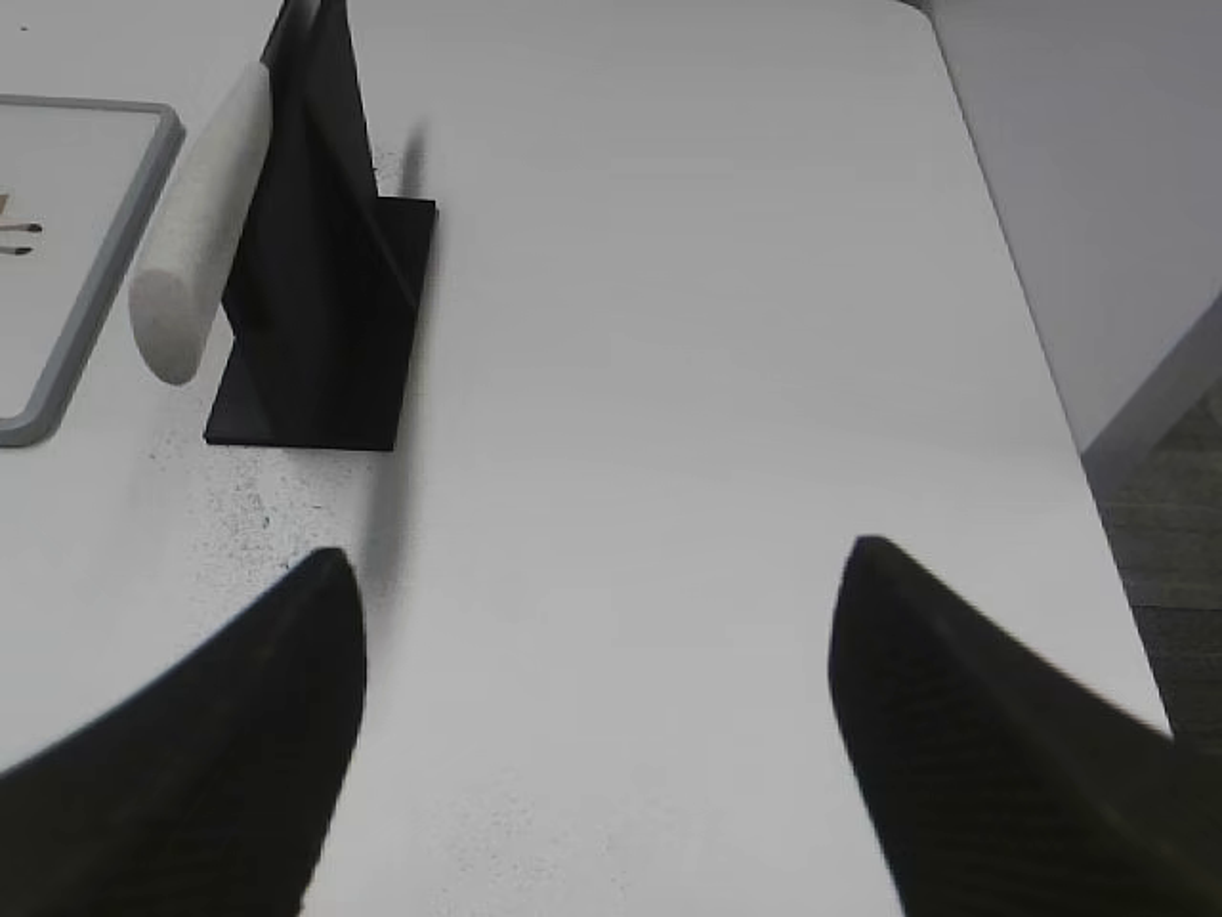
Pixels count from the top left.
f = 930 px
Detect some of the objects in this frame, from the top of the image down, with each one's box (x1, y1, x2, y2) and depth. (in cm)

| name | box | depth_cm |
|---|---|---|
| black metal bookend | [204, 0, 437, 451] | 37.8 |
| white cylinder | [130, 63, 273, 384] | 25.5 |
| gray tray | [0, 96, 185, 447] | 48.0 |

